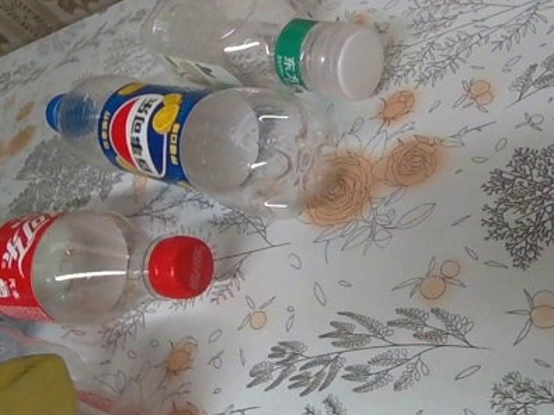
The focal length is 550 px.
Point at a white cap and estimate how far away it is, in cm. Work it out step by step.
Location: (348, 62)
Edges: (305, 60), (383, 60)
Size in the image = 383 - 305 = 78 px
Physical size ≈ 4.2 cm
Distance from the camera = focal length × physical size / size in the image = 550 × 4.2 / 78 = 29.6 cm
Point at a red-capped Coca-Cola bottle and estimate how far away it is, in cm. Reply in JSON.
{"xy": [68, 267], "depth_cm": 27.6}
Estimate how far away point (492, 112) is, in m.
0.270
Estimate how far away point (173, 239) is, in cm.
26.3
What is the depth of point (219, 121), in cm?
26.1
